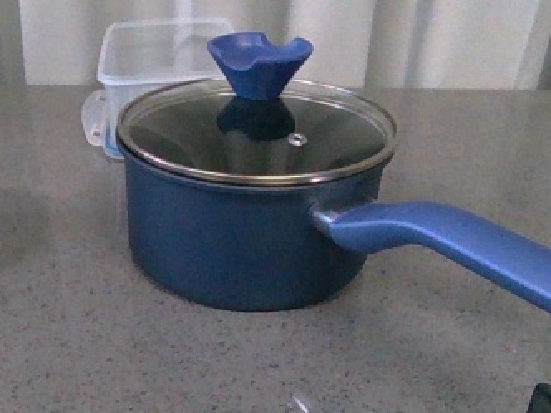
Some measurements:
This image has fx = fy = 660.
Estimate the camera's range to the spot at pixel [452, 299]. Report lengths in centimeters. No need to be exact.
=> 42cm
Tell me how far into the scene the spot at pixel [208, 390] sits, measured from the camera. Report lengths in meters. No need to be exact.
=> 0.33m
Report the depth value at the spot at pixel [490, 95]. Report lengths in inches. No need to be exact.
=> 31in
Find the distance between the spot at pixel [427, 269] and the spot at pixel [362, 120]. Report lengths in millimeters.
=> 108mm
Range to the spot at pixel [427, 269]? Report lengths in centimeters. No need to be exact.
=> 44cm
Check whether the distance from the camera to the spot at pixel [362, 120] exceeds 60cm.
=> No
